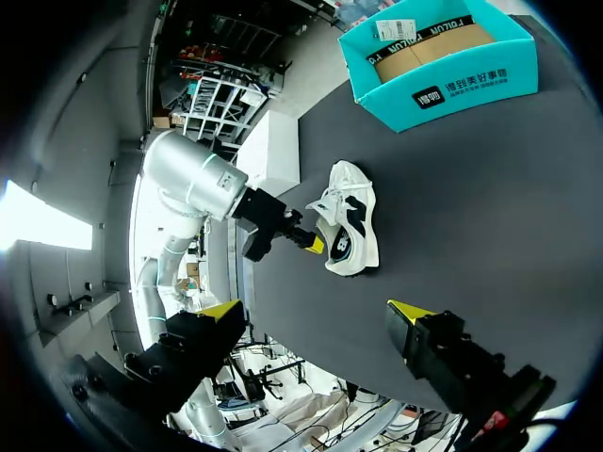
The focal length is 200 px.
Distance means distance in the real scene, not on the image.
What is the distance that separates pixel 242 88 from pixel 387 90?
3.416m

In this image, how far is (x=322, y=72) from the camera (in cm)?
189.3

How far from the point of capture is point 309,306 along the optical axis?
25.35 inches

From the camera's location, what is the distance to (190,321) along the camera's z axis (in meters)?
0.069

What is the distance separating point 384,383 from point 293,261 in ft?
1.715

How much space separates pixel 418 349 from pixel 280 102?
346.5cm

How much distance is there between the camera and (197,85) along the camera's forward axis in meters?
2.170

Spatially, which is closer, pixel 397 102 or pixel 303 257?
pixel 397 102

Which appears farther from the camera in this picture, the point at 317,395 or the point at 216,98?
the point at 216,98

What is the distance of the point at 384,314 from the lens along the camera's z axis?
0.416m

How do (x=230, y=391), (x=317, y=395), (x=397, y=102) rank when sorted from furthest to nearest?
(x=230, y=391)
(x=317, y=395)
(x=397, y=102)

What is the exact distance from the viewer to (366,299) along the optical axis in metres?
0.468

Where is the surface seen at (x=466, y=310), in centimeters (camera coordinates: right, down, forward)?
(28.8, 15.0, 27.3)

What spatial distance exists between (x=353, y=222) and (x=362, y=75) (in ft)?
1.172

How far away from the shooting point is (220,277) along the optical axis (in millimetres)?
1726

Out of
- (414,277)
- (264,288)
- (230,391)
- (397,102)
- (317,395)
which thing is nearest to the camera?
(397,102)

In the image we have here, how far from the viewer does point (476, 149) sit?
26.3 centimetres

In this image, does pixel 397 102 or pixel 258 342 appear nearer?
pixel 397 102

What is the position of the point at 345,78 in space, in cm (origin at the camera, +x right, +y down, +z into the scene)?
(31.0, -161.0, 160.3)

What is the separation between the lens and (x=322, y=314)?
1.941ft

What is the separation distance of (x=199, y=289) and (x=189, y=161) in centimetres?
462.6

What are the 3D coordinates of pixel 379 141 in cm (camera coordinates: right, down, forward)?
(16.2, -23.0, 44.9)

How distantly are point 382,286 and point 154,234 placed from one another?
485.5 cm
